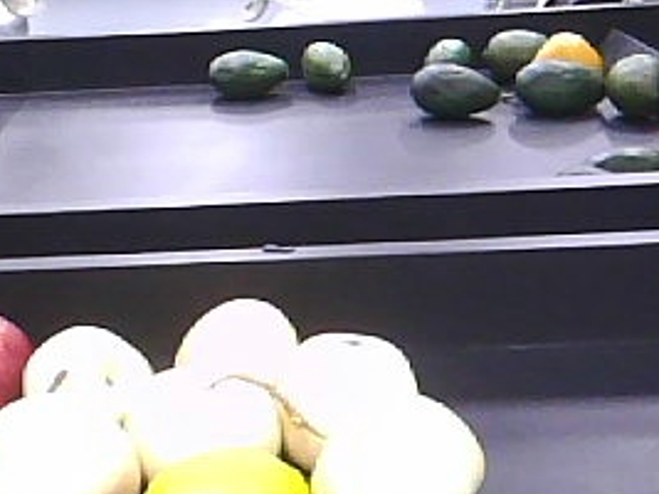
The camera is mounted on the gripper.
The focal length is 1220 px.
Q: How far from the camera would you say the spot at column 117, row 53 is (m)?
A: 1.60 m.
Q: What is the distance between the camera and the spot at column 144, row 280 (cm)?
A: 81 cm.
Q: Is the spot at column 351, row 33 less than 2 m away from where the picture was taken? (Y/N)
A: Y.
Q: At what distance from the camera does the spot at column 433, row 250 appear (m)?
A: 0.82 m.
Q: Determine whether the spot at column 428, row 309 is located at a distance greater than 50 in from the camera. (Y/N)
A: N.
